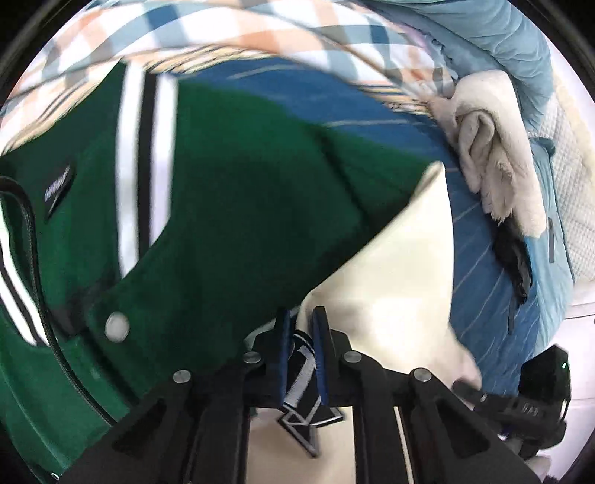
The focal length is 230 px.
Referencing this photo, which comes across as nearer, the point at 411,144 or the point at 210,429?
the point at 210,429

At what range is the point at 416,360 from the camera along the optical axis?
0.157m

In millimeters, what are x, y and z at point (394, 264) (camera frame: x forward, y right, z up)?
(137, 61, -8)

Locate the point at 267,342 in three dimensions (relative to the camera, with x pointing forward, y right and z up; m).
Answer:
(0.088, -0.013, -0.037)

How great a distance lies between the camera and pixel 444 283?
0.503 feet

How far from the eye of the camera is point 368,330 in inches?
5.16

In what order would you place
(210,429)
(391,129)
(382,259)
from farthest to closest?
(391,129), (382,259), (210,429)

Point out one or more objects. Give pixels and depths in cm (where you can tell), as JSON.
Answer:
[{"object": "green varsity jacket", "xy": [242, 194]}, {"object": "cream sleeve", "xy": [394, 275], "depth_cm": 13.7}, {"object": "plaid shirt", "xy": [222, 33]}]

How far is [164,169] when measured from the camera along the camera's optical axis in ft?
0.362

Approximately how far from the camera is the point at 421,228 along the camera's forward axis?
142mm

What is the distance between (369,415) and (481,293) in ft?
0.863

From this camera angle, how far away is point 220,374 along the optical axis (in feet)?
0.215

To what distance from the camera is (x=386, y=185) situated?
0.500 feet

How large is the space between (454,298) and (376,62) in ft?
0.868

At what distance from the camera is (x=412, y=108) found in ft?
0.701

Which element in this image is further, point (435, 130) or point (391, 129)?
point (435, 130)

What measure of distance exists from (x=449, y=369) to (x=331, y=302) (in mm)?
181
